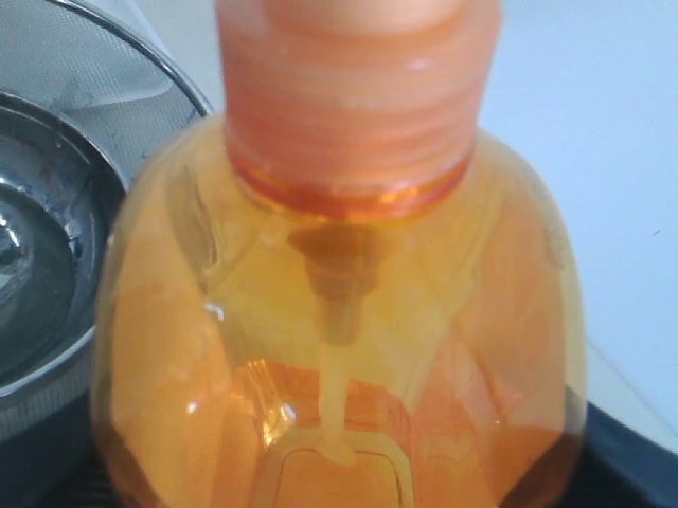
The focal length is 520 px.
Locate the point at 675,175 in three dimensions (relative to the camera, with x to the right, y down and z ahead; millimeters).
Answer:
(213, -34, 332)

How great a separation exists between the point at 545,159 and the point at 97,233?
30.1 cm

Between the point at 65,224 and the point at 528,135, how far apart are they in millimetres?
305

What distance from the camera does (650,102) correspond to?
0.322 meters

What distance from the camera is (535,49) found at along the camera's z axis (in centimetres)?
35.0

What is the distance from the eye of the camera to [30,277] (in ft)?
0.718

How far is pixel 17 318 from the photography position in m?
0.209

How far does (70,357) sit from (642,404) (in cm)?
41.8

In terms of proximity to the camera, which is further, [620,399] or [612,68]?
[620,399]

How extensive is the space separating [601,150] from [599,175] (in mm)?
18

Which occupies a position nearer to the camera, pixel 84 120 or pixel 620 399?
pixel 84 120

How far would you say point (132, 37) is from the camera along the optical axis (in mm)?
267

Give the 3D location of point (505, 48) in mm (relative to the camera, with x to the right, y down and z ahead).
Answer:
(116, -124, 362)

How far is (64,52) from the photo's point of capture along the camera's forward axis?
0.820 ft

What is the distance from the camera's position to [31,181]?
0.234m

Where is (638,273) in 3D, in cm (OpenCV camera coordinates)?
(21.5, 3.2, 37.7)

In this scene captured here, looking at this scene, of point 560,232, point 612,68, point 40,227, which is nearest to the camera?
point 40,227

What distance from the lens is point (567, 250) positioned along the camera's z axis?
0.398m

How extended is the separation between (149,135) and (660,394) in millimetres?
414

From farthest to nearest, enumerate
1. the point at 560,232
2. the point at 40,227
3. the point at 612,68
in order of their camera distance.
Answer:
1. the point at 560,232
2. the point at 612,68
3. the point at 40,227

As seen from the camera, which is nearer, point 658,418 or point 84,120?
point 84,120

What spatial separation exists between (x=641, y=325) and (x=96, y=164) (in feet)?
1.256

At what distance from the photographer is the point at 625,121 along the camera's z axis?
33.6 centimetres
